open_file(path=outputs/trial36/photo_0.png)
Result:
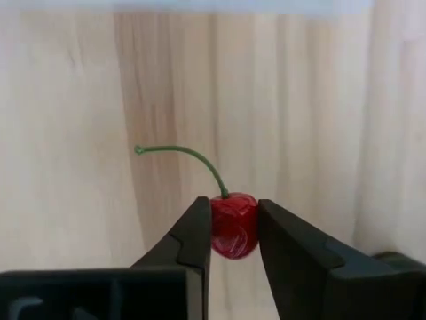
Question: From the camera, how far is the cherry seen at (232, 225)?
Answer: Judging by eye, the cherry seen at (232, 225) is 9.9 centimetres from the camera.

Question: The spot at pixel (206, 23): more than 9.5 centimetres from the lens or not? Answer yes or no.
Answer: Yes

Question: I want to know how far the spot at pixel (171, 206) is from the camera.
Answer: Looking through the camera, the spot at pixel (171, 206) is about 17.6 centimetres away.

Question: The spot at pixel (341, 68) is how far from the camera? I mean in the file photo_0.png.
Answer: From the lens, the spot at pixel (341, 68) is about 17.8 centimetres away.

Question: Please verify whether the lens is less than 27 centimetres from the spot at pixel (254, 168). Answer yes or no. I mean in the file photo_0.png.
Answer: Yes

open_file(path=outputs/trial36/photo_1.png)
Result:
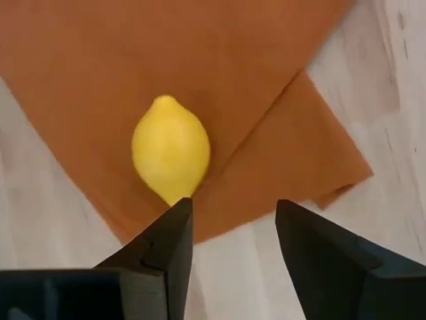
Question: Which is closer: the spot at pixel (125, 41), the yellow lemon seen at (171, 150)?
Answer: In this photo, of the spot at pixel (125, 41) and the yellow lemon seen at (171, 150), the one closer to the camera is the yellow lemon seen at (171, 150).

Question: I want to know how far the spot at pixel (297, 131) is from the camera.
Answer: The distance from the camera to the spot at pixel (297, 131) is 16.6 centimetres.

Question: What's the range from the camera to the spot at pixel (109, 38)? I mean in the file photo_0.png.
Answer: Seen from the camera, the spot at pixel (109, 38) lies at a depth of 15.1 centimetres.

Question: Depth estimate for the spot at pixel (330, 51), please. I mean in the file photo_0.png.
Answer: The estimated depth of the spot at pixel (330, 51) from the camera is 17.4 centimetres.

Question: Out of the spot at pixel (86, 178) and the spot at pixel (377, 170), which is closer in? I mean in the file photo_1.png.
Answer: Of the spot at pixel (86, 178) and the spot at pixel (377, 170), nearest the camera position is the spot at pixel (377, 170).

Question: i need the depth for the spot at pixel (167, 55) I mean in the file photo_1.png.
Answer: The distance between the camera and the spot at pixel (167, 55) comes out to 18.6 centimetres.

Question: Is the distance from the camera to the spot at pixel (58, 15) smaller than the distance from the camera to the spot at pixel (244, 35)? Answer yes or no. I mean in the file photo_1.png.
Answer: No

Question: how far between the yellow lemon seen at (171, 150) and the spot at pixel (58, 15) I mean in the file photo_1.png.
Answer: Going straight from the yellow lemon seen at (171, 150) to the spot at pixel (58, 15) covers 14.3 centimetres.

